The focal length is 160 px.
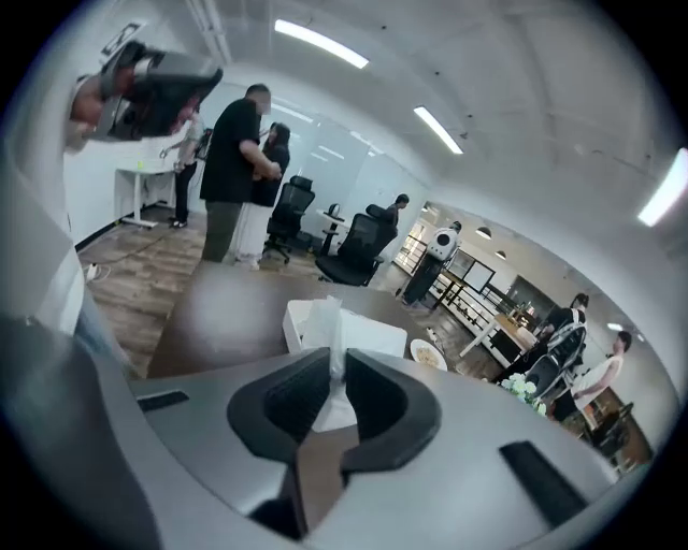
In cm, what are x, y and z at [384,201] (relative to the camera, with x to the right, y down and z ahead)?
(102.5, -169.5, 366.8)

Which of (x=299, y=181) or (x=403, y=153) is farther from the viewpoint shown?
(x=403, y=153)

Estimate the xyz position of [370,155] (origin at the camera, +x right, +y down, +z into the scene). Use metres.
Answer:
(0.607, -2.466, 2.986)

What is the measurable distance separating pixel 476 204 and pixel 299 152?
3936 millimetres

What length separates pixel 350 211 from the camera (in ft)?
11.54

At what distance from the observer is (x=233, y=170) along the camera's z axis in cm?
75.4

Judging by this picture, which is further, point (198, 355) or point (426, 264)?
point (426, 264)

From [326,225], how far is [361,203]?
947mm

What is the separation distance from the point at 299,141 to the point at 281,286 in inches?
124.34

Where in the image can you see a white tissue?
(328, 322)

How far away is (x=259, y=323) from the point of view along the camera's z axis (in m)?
0.35

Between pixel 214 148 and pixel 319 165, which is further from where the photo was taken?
pixel 319 165

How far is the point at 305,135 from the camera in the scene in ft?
7.97

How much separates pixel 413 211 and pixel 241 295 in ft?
15.34

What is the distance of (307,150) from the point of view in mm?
2590

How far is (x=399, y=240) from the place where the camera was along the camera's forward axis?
4.47 m

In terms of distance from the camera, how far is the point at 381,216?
1.79m

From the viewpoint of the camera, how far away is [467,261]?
253.7 cm
